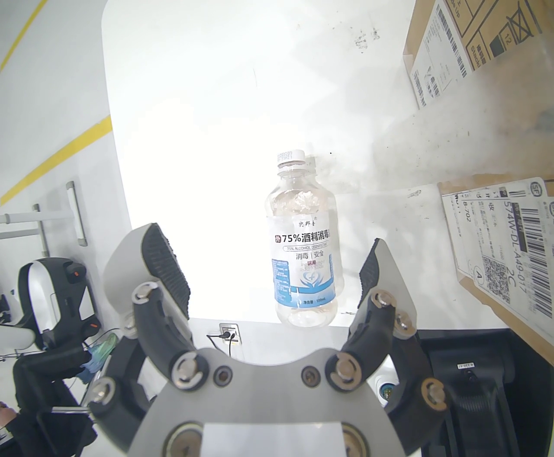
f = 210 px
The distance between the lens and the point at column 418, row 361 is 7.2 centimeters.
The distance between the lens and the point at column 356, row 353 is 6.7 centimeters.
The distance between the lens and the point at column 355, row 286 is 23.9 centimeters.
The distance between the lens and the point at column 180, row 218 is 31.8 centimeters.
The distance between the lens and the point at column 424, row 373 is 6.9 centimeters.
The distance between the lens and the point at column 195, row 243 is 31.4 centimeters.
